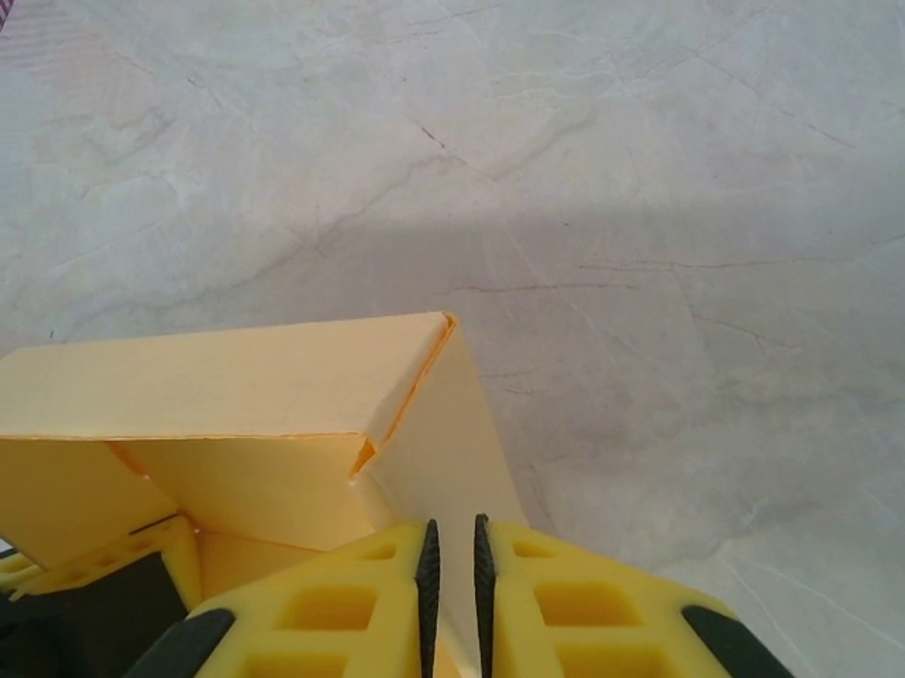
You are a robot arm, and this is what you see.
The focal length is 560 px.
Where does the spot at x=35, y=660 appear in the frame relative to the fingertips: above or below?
below
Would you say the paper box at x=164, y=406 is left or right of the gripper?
left
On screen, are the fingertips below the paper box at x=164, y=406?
yes
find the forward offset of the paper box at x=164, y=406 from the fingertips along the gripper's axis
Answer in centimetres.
~3.2 cm
